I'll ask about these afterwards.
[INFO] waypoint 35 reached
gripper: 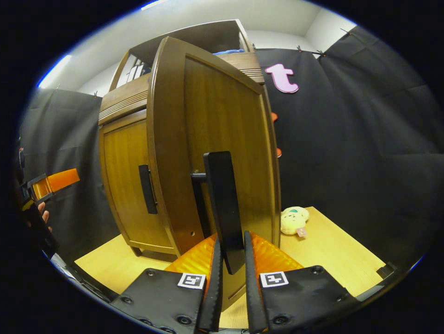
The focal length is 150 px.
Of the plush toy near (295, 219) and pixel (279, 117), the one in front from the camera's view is the plush toy near (295, 219).
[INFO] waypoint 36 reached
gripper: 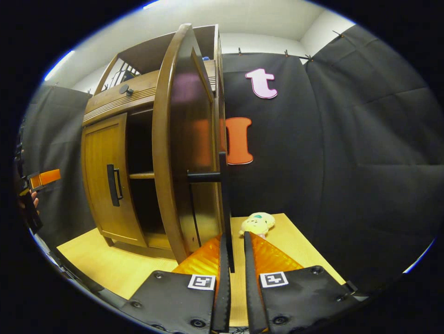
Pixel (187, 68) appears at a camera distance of 13.2 centimeters.
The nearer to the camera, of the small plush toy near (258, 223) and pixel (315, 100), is the small plush toy near (258, 223).
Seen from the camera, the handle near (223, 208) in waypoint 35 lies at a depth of 11.3 centimeters.
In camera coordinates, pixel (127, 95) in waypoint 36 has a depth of 35.8 centimeters.
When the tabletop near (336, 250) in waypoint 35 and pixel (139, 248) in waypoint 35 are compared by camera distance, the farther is pixel (139, 248) in waypoint 35.
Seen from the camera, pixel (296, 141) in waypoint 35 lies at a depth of 84.5 centimeters.
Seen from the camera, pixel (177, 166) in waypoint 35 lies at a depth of 13.7 centimeters.
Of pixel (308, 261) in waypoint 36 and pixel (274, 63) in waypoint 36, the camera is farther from pixel (274, 63) in waypoint 36.
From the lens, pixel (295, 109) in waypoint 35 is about 82.5 centimeters away.
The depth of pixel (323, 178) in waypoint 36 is 84.5 centimeters.
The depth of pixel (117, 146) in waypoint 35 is 37.7 centimeters.
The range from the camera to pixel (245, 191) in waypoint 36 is 94.6 centimeters.
